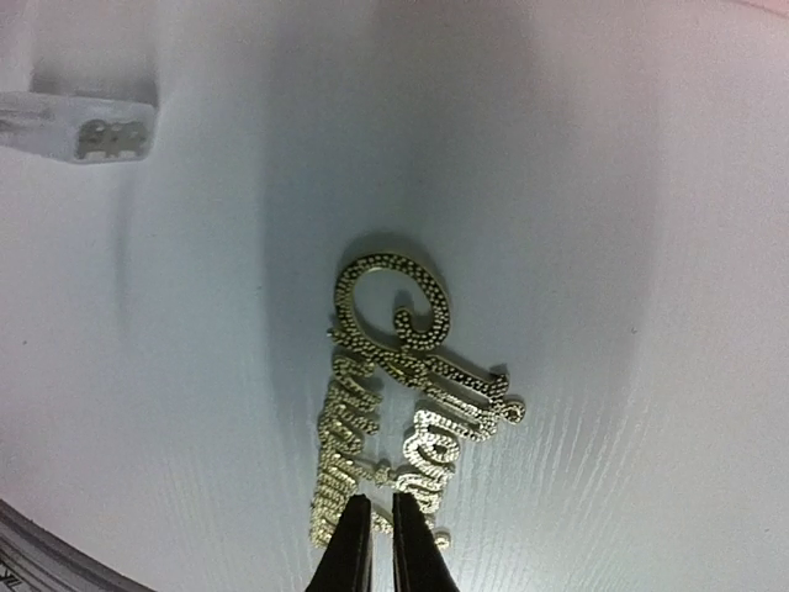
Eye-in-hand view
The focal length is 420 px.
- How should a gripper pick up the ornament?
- Gently, without bending its thin strands
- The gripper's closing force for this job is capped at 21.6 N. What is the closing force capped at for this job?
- 21.6 N
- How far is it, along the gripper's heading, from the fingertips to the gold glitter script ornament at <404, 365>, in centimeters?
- Approximately 3.6 cm.
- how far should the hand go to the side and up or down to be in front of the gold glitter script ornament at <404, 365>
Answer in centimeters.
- Right 0.6 cm and up 1.9 cm.
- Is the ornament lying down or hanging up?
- It is lying flat on the white surface.
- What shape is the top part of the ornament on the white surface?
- A rounded, curling loop
